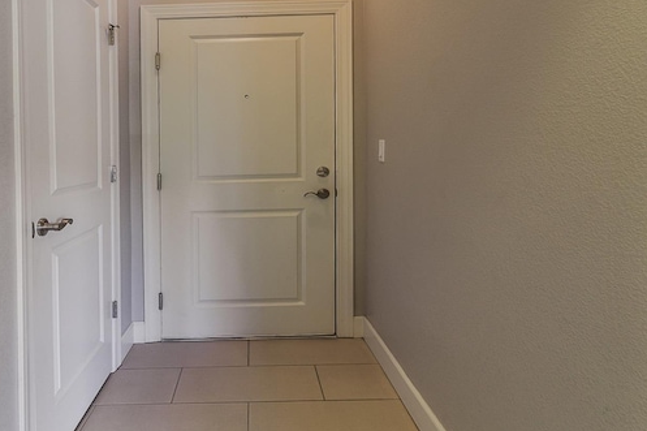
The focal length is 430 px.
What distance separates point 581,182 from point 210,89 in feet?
6.85

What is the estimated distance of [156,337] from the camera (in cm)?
254

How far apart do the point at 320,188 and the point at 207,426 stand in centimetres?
136

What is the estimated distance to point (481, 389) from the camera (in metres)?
1.26

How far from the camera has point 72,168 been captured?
1.68 meters

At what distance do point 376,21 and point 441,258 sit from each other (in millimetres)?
1394

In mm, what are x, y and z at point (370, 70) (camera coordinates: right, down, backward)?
(265, -822, -2400)

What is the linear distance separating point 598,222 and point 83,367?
1.94 m

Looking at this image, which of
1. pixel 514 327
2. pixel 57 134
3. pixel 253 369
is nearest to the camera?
pixel 514 327

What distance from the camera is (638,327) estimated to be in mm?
731

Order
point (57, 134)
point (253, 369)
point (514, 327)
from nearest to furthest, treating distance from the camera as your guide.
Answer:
point (514, 327) < point (57, 134) < point (253, 369)

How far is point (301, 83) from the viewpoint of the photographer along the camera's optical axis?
2.47 m

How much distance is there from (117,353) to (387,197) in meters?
1.59

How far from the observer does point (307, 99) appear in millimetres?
2470

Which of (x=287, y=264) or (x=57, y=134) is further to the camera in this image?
(x=287, y=264)

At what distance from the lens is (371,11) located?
2.32 metres

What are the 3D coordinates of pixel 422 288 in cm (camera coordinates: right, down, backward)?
(39, 28, -169)

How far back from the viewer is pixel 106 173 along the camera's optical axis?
2.06 metres

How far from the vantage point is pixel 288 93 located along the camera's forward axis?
2.47 meters

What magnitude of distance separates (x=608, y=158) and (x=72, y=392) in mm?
1936

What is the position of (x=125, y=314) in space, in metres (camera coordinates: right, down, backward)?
(-1.12, 0.56, -2.41)

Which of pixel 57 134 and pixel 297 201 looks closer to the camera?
pixel 57 134

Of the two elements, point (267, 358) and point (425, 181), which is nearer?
point (425, 181)
